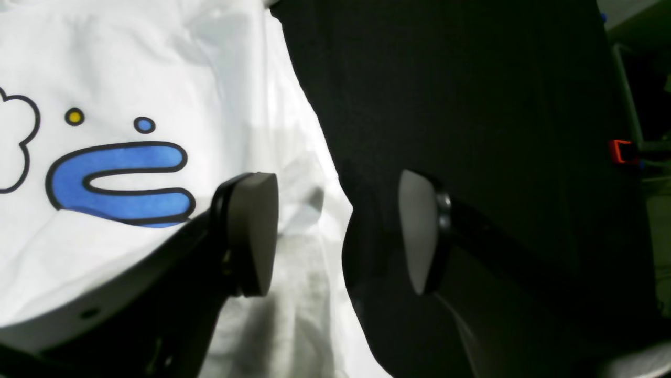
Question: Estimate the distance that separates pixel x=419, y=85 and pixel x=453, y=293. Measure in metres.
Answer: roughly 0.230 metres

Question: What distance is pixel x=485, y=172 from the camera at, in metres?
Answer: roughly 0.274 metres

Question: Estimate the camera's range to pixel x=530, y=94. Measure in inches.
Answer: roughly 12.5 inches

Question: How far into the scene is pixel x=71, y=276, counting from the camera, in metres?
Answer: roughly 0.150 metres

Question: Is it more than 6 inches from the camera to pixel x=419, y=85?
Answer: yep

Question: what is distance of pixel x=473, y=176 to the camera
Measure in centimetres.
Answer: roughly 26.8 centimetres

